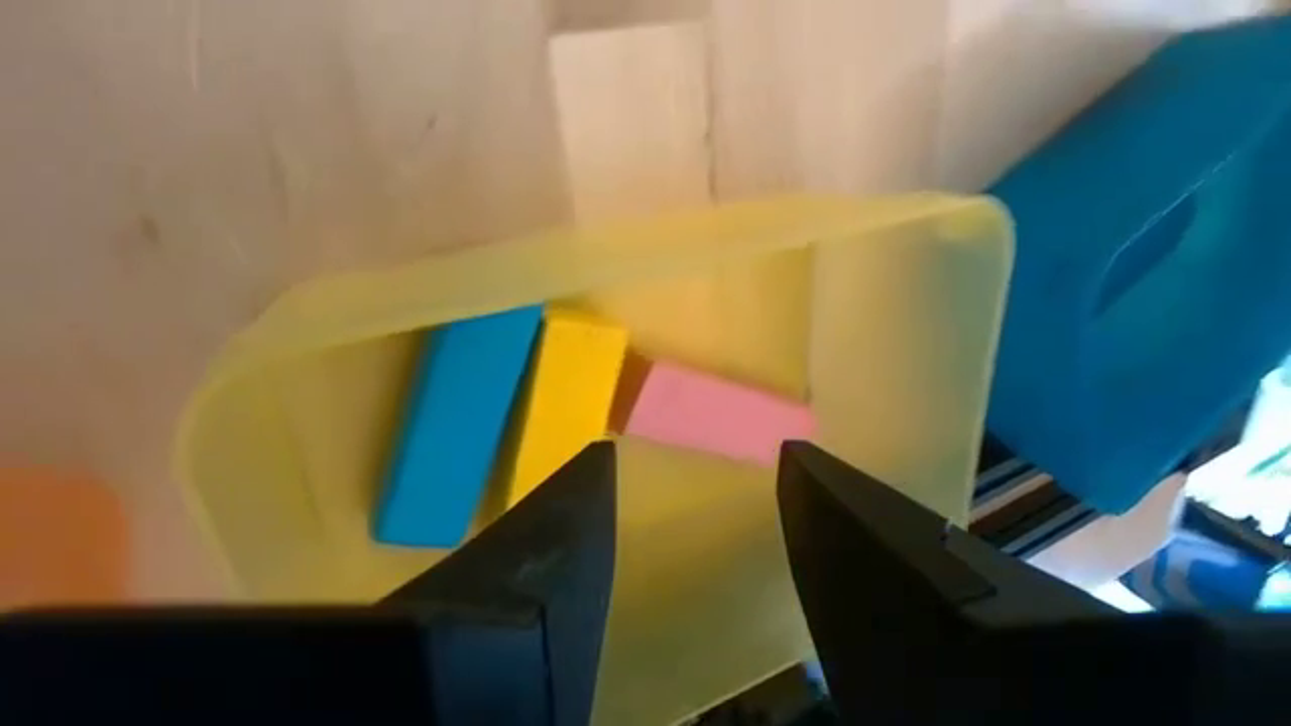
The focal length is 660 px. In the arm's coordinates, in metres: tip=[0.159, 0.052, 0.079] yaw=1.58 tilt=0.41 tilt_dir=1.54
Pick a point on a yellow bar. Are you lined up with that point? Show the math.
Yellow bar: at (561, 422)
Going straight down, the gripper lands at: (568, 337)
Offset right in the image ≈ -0.003 m
Offset up in the image ≈ -0.024 m
Image right, in the arm's axes = (cos(yaw), sin(yaw)) = (cos(1.58), sin(1.58)) = (-0.009, 1.000)
Image up, in the arm's axes = (-sin(yaw), cos(yaw)) = (-1.000, -0.009)
Move = offset right * image right + offset up * image up = -0.003 * (-0.009, 1.000) + (-0.024) * (-1.000, -0.009) = (0.024, -0.003) m
Goal = tip + move = (0.159, 0.052) + (0.024, -0.003) = (0.183, 0.049) m
Length of the move = sqrt(0.024^2 + (-0.003)^2) = 0.024 m
Lined up (within 0.02 m)? 0.024 >= 0.02, so no
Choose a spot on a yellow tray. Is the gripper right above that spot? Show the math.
Yellow tray: at (828, 295)
Going straight down, the gripper lands at: (568, 337)
Offset right in the image ≈ 0.104 m
Offset up in the image ≈ -0.006 m (measured in the arm's xy plane; from this camera angle, the point appears above the landing spot)
Image right, in the arm's axes = (cos(yaw), sin(yaw)) = (cos(1.58), sin(1.58)) = (-0.009, 1.000)
Image up, in the arm's axes = (-sin(yaw), cos(yaw)) = (-1.000, -0.009)
Move = offset right * image right + offset up * image up = 0.104 * (-0.009, 1.000) + (-0.006) * (-1.000, -0.009) = (0.005, 0.104) m
Goal = tip + move = (0.159, 0.052) + (0.005, 0.104) = (0.164, 0.156) m
Length of the move = sqrt(0.005^2 + 0.104^2) = 0.104 m
Lined up (within 0.02 m)? 0.104 >= 0.02, so no
